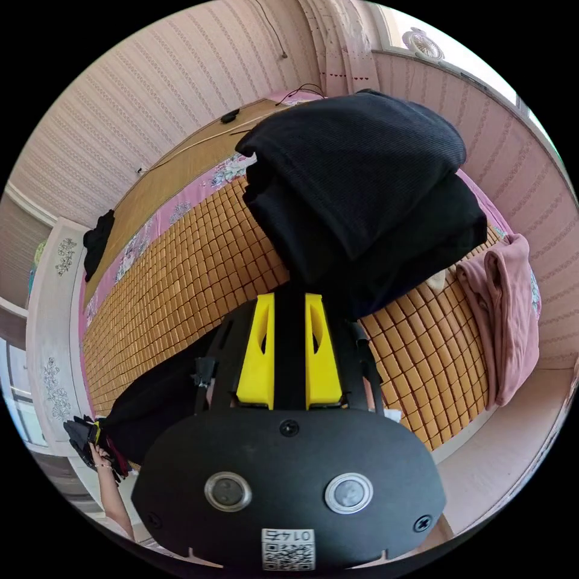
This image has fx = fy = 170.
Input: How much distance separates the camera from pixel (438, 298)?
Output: 23.9 centimetres
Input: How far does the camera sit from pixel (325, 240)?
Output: 12.5 centimetres
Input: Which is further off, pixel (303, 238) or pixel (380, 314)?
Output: Pixel (380, 314)
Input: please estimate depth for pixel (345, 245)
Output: 12.1 centimetres
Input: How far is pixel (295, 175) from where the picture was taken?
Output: 11.5 centimetres
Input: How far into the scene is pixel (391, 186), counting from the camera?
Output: 10.7 centimetres
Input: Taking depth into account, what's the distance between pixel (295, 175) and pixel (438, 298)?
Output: 30.7 centimetres
